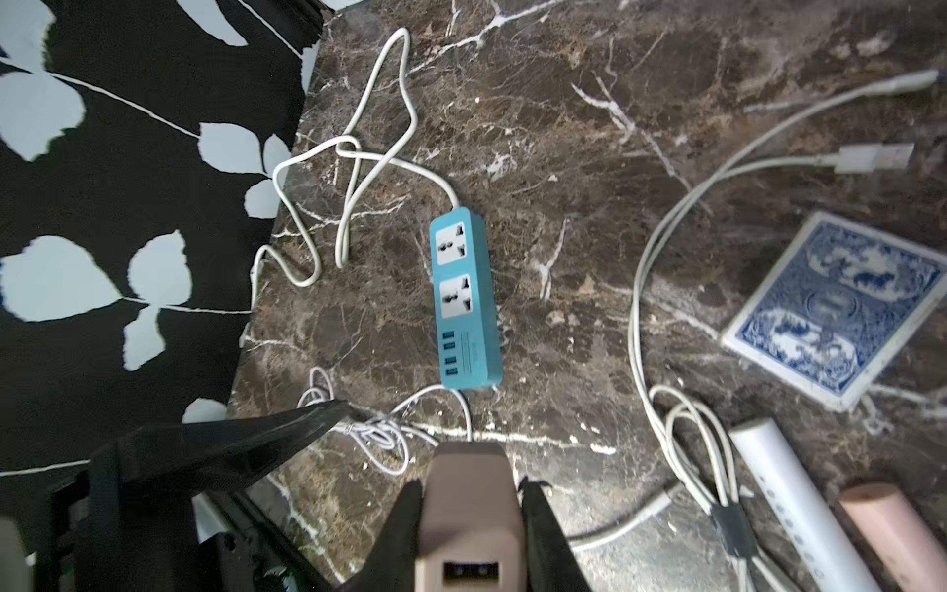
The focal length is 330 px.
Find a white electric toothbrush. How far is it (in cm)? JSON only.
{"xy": [788, 501], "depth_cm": 18.6}
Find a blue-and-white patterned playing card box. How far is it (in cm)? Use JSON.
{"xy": [840, 307], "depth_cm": 18.8}
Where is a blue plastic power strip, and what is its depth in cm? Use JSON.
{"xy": [464, 297], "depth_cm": 30.4}
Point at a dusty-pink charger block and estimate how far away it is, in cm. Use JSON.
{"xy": [468, 523], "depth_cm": 7.5}
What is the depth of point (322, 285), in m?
0.458
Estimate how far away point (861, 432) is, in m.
0.190
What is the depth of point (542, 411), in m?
0.284
